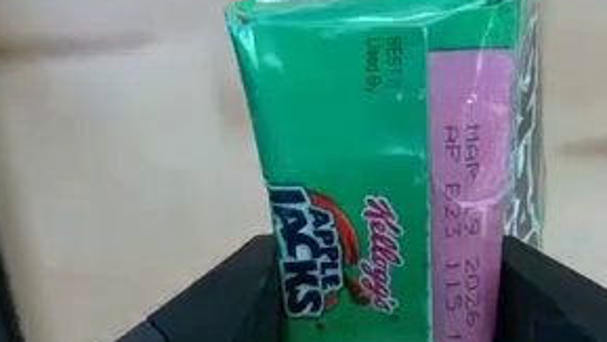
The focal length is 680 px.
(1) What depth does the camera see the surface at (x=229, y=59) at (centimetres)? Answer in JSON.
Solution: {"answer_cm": 27.3}
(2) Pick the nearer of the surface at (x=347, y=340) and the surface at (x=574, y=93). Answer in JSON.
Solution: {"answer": "surface at (x=347, y=340)"}
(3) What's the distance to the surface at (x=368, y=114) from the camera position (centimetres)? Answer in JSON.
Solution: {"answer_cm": 8.9}
